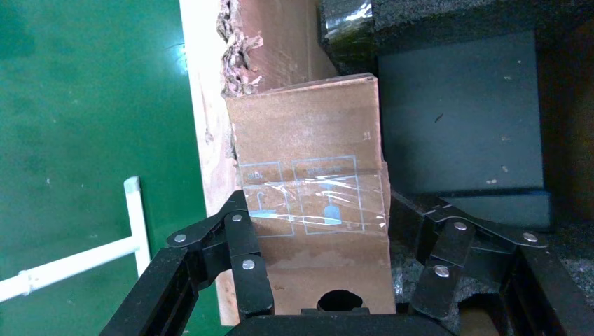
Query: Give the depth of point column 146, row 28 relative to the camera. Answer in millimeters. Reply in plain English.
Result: Looks like 451 millimetres.
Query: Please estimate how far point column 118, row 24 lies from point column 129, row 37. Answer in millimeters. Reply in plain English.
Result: Roughly 28 millimetres in a straight line.
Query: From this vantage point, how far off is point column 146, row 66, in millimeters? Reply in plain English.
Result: Estimated at 461 millimetres.
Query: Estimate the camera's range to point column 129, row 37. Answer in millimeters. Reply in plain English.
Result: About 462 millimetres.
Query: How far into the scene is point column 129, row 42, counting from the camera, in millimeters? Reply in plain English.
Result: It's roughly 463 millimetres from the lens.
